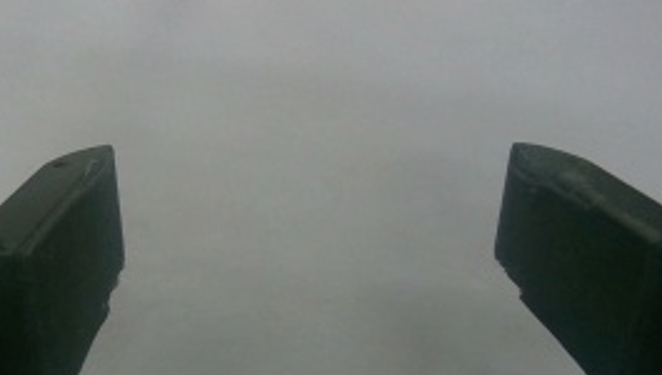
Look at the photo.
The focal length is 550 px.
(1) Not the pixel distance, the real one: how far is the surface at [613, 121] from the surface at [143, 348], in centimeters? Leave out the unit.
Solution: 13.9
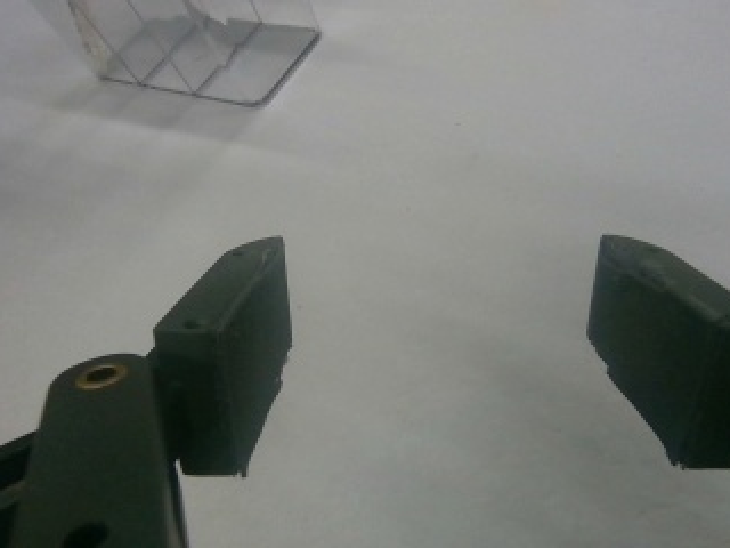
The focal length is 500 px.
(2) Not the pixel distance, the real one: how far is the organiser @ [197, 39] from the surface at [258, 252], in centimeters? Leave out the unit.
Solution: 15.7
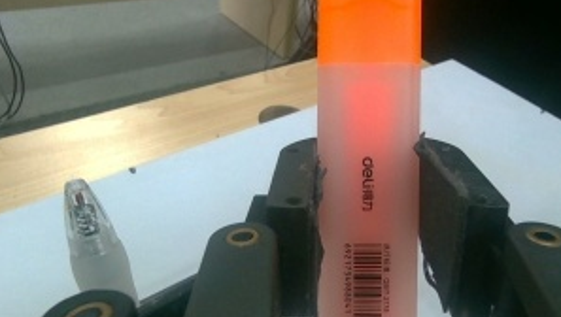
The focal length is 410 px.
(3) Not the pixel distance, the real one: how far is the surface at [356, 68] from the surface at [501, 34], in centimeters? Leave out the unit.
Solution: 96.6
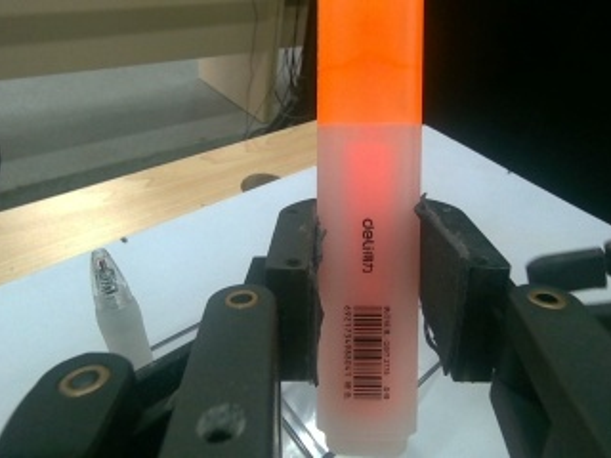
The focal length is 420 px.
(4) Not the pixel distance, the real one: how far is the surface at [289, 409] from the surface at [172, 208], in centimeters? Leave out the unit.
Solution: 22.3
